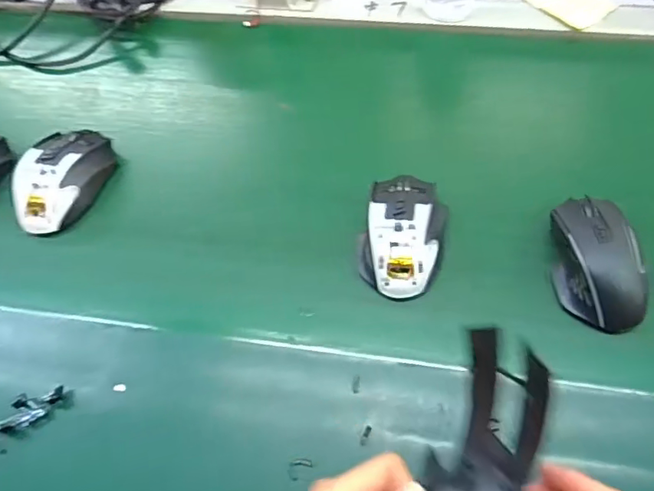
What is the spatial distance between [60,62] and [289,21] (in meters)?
0.28

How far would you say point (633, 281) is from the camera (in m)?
0.38

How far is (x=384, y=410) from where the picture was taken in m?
0.39

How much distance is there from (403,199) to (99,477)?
309 millimetres

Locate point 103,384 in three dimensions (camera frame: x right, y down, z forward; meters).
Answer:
(-0.171, 0.109, 0.443)

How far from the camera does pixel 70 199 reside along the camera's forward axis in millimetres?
536

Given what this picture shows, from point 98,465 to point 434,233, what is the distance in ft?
1.01

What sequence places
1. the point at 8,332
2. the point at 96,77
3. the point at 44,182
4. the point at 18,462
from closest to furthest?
the point at 18,462 → the point at 8,332 → the point at 44,182 → the point at 96,77

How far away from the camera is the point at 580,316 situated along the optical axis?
1.295ft

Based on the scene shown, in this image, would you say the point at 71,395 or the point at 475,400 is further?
the point at 71,395

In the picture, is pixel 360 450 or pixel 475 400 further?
pixel 360 450

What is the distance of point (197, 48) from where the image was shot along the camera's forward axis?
0.72m

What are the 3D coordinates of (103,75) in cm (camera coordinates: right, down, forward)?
(-25.6, -20.0, 65.3)

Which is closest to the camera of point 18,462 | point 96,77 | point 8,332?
point 18,462

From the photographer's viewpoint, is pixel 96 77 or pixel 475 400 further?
pixel 96 77

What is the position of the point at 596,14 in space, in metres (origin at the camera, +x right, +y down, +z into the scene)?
(0.313, -0.268, 0.558)

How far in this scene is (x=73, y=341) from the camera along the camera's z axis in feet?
1.52

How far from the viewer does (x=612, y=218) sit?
0.40 metres

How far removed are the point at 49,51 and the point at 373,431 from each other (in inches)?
24.16

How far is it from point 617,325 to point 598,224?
8.2 centimetres

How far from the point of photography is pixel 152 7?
2.250 feet

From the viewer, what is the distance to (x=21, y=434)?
0.43 metres

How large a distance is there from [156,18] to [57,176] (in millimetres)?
278
